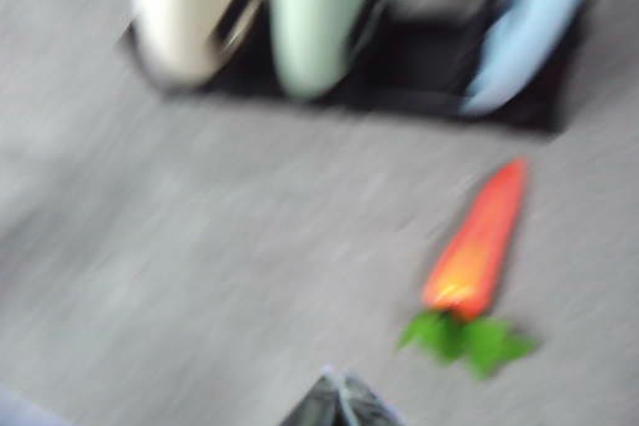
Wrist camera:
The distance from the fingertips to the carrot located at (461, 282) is 0.248 m.
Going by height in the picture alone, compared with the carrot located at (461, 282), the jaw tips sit lower.
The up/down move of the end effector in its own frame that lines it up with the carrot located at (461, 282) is 0.062 m down.
